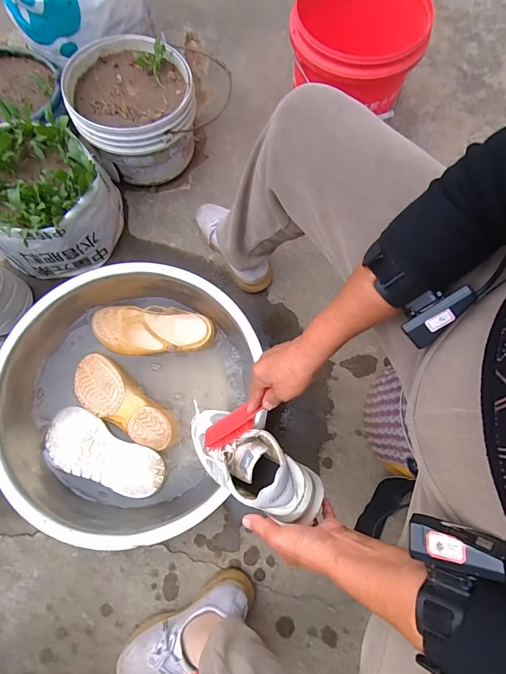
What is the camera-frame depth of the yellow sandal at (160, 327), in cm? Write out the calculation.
Edge pixels: (92, 330), (214, 330)
Real size across the view ~ 23.2 cm
Apparent size = 214 - 92 = 122 px
Focal length ~ 350 px
Distance from the camera = focal length * real size / apparent size = 350 * 23.2 / 122 = 66.6 cm
